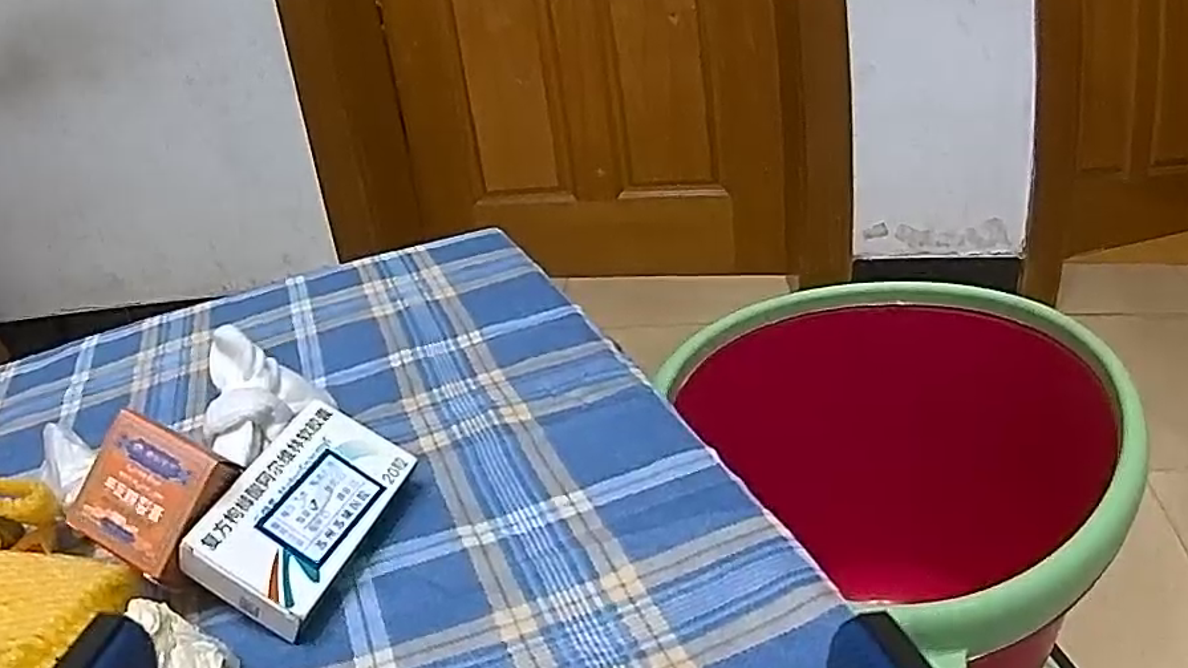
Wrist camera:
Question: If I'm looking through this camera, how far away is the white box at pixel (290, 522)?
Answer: 10.9 in

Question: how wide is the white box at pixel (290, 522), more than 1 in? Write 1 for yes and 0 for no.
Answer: 1

